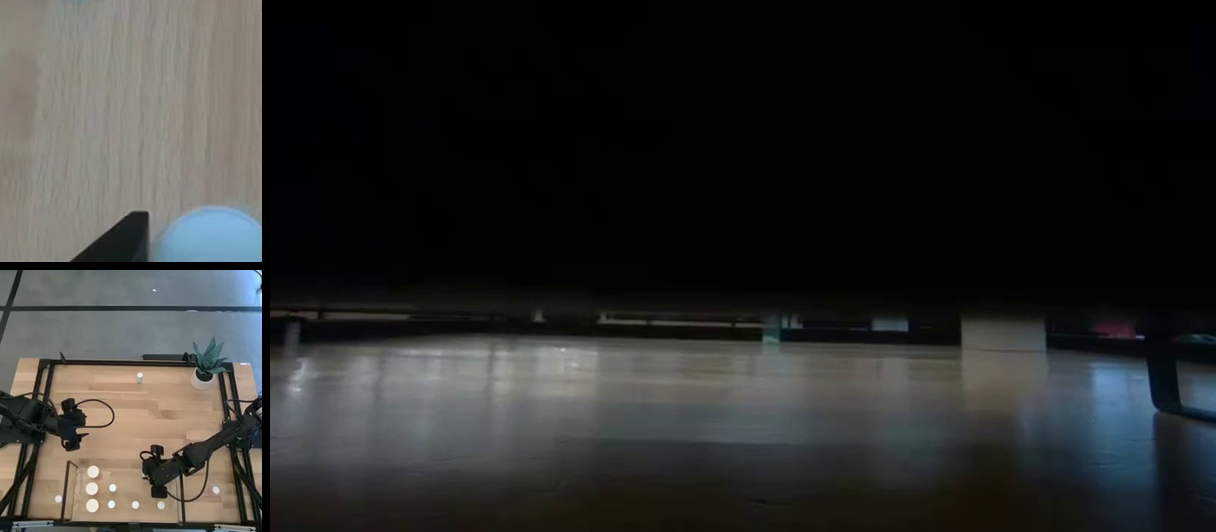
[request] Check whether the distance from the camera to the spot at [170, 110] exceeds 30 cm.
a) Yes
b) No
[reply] b) No
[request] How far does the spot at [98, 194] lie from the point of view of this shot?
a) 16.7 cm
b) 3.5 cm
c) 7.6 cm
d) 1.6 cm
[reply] a) 16.7 cm
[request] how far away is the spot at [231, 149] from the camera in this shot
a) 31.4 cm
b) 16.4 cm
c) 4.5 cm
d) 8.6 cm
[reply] b) 16.4 cm
